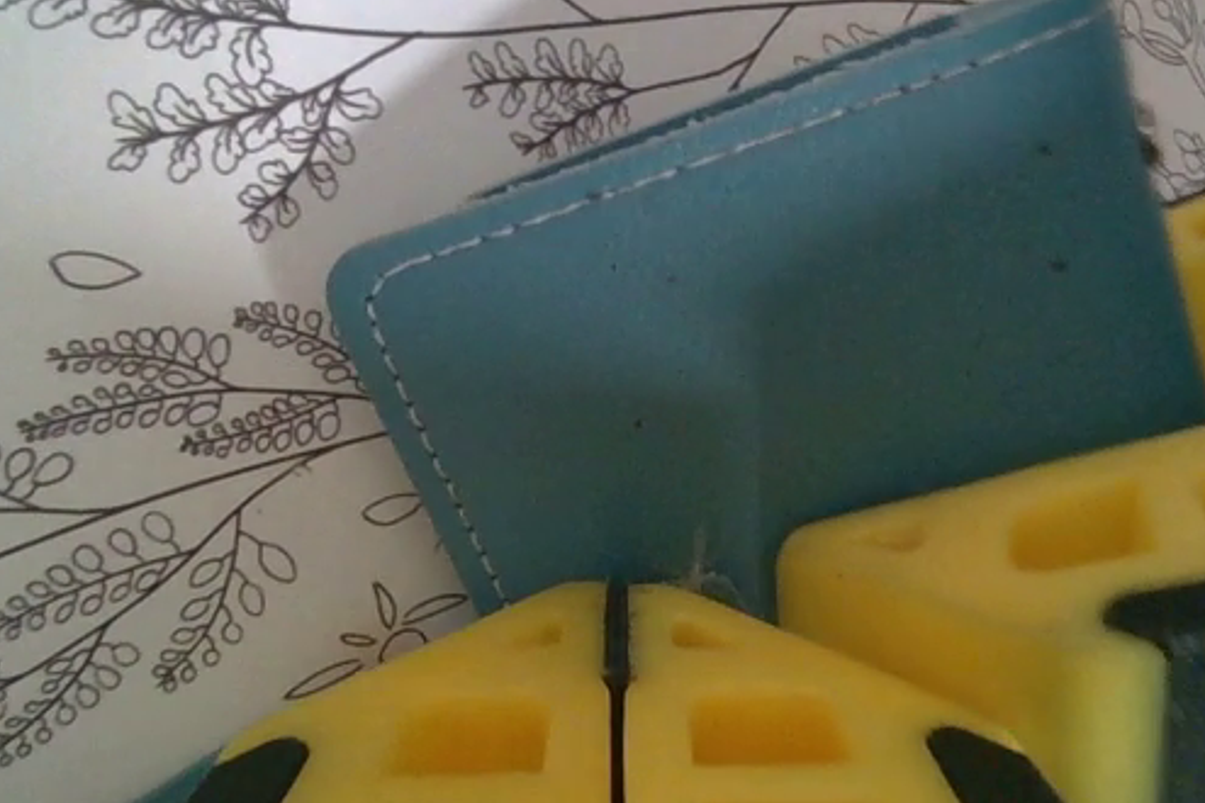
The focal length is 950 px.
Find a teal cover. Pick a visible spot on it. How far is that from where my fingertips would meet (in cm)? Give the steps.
Where the fingertips would meet: at (615, 630), depth: about 9.4 cm
Teal cover: at (872, 281), depth: about 8.5 cm
Forward = object depth - fingertip depth = 8.5 - 9.4 = -0.9 cm
Right of the fingertips: about 2.3 cm
Down from the fingertips: about -3.5 cm
Straight-line distance = sqrt(forward^2 + right^2 + down^2) = sqrt((-0.9)^2 + 2.3^2 + (-3.5)^2) = 4.3 cm
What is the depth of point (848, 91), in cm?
8.0
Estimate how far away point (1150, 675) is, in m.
0.055
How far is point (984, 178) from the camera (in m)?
0.082
